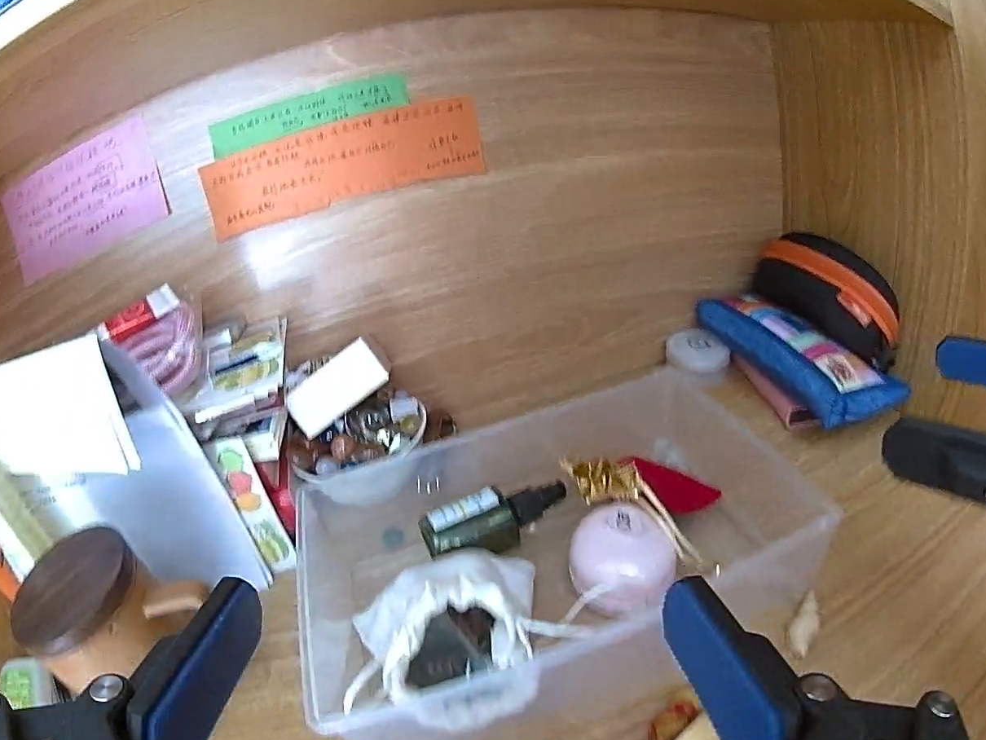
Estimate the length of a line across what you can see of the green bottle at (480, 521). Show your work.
Real size ≈ 7.8 cm
Opposite edges: (420, 527), (542, 516)
Size in the image = √((542 - 420)² + (527 - 516)²) = 122 px
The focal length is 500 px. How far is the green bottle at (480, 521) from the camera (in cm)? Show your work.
Depth = focal length · real size / size in the image = 500 · 7.8 / 122 = 32.0 cm
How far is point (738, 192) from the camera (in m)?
0.390
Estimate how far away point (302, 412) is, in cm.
33.4
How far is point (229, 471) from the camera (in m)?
0.295
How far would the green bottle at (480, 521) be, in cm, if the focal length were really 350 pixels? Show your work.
Depth = focal length · real size / size in the image = 350 · 7.8 / 122 = 22.4 cm
